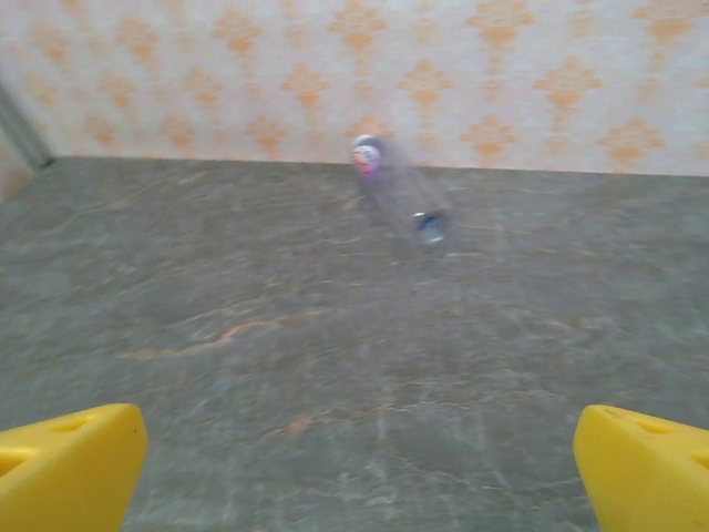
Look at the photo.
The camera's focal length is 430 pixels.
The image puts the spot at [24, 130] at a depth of 680 millimetres.
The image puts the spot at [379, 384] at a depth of 333 millimetres.
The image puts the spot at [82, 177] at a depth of 629 millimetres.
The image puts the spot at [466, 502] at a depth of 267 millimetres.
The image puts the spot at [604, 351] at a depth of 327 millimetres.
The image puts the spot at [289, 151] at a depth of 582 millimetres.
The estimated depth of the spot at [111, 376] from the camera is 372 millimetres.
